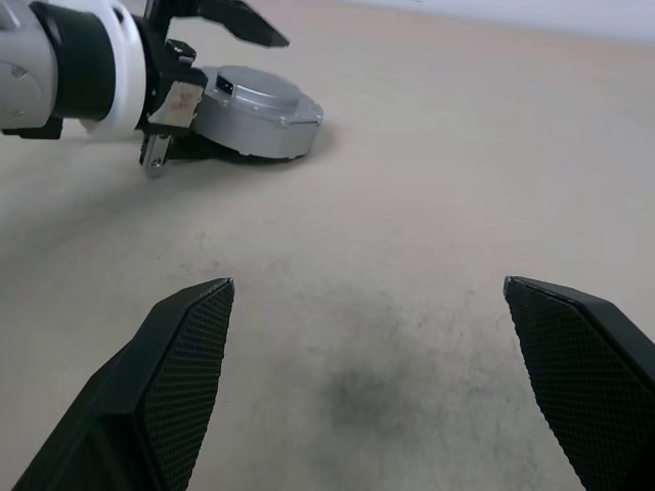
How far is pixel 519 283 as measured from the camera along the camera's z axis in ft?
0.314

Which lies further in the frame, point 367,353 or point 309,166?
point 309,166

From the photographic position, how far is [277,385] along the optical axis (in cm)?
15.0

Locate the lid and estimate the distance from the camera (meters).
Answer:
[256, 113], 0.225 meters

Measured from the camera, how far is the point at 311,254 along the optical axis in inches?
7.82

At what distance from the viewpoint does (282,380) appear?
5.96 inches

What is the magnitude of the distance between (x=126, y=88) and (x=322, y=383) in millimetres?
153

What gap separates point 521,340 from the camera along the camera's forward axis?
9.6cm

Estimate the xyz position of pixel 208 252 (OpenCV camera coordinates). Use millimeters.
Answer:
(-56, 3, 200)

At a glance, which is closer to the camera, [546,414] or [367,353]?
[546,414]

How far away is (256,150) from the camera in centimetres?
23.8

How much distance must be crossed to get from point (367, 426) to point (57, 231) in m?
0.184

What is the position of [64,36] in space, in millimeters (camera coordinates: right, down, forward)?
(-106, -86, 165)

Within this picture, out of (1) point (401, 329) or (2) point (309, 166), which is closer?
(1) point (401, 329)

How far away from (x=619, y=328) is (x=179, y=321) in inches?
3.08

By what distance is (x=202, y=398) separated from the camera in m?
0.079

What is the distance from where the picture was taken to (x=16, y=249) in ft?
0.658

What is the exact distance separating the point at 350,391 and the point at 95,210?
0.562 ft
